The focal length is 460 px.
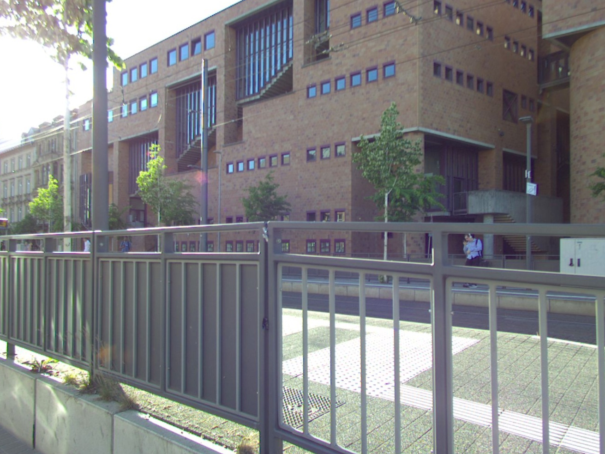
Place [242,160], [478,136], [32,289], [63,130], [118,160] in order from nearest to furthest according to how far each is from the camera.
[32,289], [63,130], [478,136], [242,160], [118,160]

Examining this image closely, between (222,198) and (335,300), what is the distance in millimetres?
27224

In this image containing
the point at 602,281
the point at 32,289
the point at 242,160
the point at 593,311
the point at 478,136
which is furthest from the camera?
the point at 242,160

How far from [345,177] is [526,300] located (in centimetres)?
2131

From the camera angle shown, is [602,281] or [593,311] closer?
[593,311]

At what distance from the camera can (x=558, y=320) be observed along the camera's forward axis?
934cm

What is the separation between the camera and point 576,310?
9813 millimetres

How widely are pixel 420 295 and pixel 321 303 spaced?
8.20 feet

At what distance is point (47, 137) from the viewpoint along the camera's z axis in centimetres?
5846

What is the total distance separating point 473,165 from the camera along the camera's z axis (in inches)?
1351

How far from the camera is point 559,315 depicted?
32.0 ft

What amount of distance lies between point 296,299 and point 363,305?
2.61m

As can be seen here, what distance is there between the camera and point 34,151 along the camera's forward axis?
62.2 meters

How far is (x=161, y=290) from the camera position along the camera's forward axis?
1532cm

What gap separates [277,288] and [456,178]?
2215 centimetres

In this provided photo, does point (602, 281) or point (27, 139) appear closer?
point (602, 281)

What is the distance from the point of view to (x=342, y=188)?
31180 millimetres

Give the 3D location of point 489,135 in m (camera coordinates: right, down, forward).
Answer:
(12.91, -6.13, 33.16)

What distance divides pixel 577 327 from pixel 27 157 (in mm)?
72268

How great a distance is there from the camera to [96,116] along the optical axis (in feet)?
9.85

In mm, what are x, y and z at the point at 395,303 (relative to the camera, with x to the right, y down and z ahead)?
(2315, 1868, 11723)

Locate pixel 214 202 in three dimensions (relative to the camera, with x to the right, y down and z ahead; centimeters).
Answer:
(-755, -197, 3884)

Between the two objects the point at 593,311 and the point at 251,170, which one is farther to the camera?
the point at 251,170
